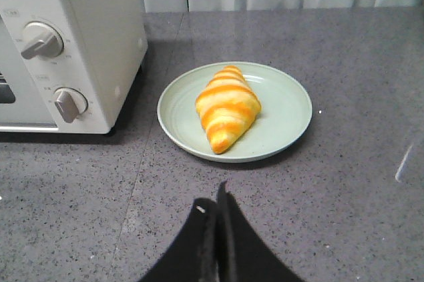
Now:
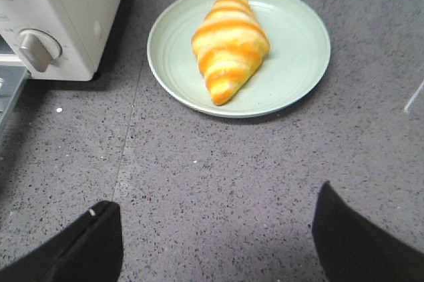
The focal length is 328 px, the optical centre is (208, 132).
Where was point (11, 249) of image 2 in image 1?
[22, 279]
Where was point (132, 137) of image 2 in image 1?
[141, 181]
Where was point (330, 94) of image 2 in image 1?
[315, 145]
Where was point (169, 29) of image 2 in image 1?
[176, 95]
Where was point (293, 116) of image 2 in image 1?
[284, 163]
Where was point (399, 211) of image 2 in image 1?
[384, 241]
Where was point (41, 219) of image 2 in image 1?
[52, 252]
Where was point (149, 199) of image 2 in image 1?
[154, 233]
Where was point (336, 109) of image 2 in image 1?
[321, 157]
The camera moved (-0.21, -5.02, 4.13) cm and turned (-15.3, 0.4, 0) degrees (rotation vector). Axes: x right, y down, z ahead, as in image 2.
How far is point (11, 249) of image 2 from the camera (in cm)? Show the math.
Match in image 1: (22, 279)
Lens distortion: small
With the camera's turn undone = (22, 279) rotated by (15.3, -0.4, 0) degrees = (33, 183)
Shift in y = 183 - 249 = -66 px
Pixels from centre = 183 - 132 = 51 px
Depth = (focal length · move down - pixels from centre · move ahead) / shift = (328 · (-5.02) - 51 · 4.13) / (-66) = (-1646.56 - 210.63) / (-66) = -1857.19 / (-66) = 28.1 cm
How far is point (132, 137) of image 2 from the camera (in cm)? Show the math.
Match in image 1: (141, 181)
Lens distortion: small
With the camera's turn undone = (141, 181) rotated by (15.3, -0.4, 0) degrees = (139, 93)
Shift in y = 93 - 137 = -44 px
Pixels from centre = 93 - 132 = -39 px
Depth = (focal length · move down - pixels from centre · move ahead) / shift = (328 · (-5.02) - (-39) · 4.13) / (-44) = (-1646.56 - (-161.07)) / (-44) = -1485.49 / (-44) = 33.8 cm
